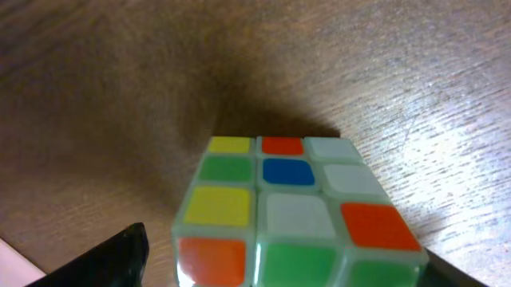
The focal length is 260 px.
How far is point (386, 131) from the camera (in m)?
0.105
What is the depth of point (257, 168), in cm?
8.0
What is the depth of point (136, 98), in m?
0.099
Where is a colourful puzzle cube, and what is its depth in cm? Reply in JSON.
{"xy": [322, 235], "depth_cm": 5.7}
